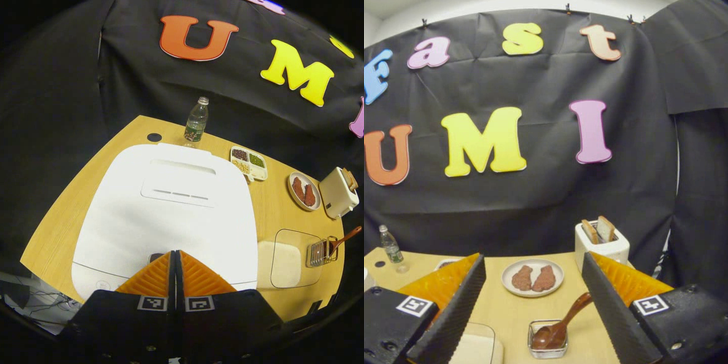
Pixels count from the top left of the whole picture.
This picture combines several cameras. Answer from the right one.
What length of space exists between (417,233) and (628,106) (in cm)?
123.2

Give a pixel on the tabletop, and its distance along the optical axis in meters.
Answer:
[516,311], 0.425 meters

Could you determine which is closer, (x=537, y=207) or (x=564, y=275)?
(x=564, y=275)

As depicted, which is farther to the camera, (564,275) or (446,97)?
(446,97)

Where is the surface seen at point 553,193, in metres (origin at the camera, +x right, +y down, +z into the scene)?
(0.032, 0.053, 0.840)

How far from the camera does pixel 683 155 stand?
81.7 cm

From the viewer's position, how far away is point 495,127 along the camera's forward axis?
0.79m

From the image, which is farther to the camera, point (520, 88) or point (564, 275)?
point (520, 88)

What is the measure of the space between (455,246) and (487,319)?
50.7cm

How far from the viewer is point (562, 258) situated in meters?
0.69

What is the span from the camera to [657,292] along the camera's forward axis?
0.08 meters

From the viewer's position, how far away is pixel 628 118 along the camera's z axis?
0.85m

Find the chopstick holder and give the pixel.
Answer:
(547,341)

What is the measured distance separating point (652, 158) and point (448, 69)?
43.52 inches

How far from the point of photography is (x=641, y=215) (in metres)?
0.90

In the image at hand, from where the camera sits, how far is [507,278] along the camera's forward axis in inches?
22.32

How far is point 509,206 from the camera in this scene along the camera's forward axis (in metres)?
0.83

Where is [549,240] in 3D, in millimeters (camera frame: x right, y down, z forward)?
(20, 304, 871)

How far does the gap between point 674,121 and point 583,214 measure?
0.76m
